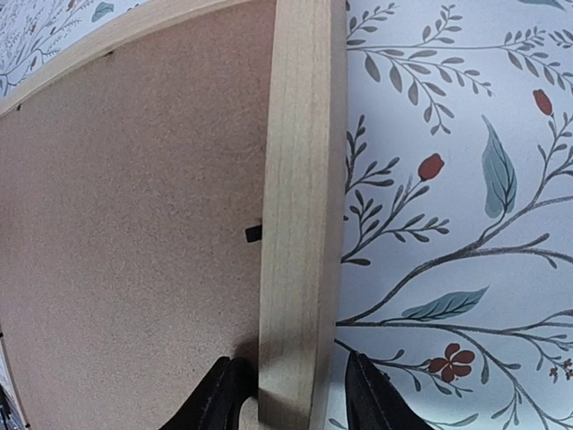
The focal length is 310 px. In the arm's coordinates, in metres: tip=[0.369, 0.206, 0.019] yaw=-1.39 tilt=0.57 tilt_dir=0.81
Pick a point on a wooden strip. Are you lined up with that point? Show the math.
Wooden strip: at (307, 111)
Where the gripper would land: (292, 369)
Gap right in the picture ≈ 0.011 m
Gap up in the picture ≈ 0.080 m
Picture right, in the arm's axes = (cos(yaw), sin(yaw)) = (cos(-1.39), sin(-1.39)) = (0.180, -0.984)
Picture up, in the arm's axes = (-sin(yaw), cos(yaw)) = (0.984, 0.180)
Move = gap right * picture right + gap up * picture up = 0.011 * (0.180, -0.984) + 0.080 * (0.984, 0.180) = (0.081, 0.004) m
Goal = tip + move = (0.369, 0.206) + (0.081, 0.004) = (0.450, 0.210) m
Distance to move = sqrt(0.081^2 + 0.004^2) = 0.081 m
Lined up (within 0.02 m)? 0.081 >= 0.02, so no
